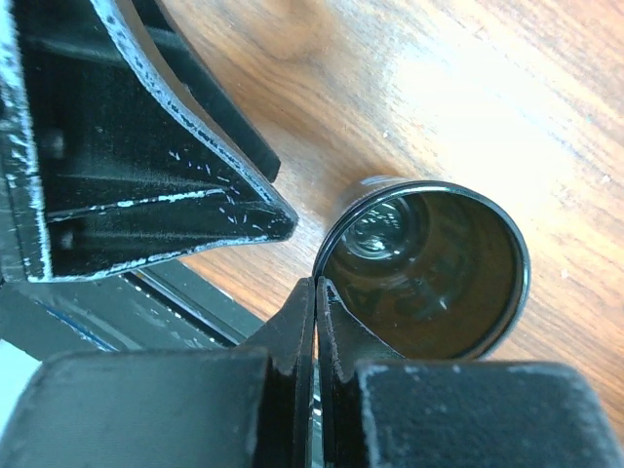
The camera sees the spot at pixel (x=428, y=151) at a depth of 0.234 metres.
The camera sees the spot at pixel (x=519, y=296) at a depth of 0.165 metres.
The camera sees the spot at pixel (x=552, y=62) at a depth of 0.212 metres.
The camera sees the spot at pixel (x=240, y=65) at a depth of 0.226 metres.
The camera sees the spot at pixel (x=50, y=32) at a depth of 0.070 metres.
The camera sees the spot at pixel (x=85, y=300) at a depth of 0.285 metres.
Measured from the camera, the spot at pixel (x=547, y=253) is 0.248 metres away.
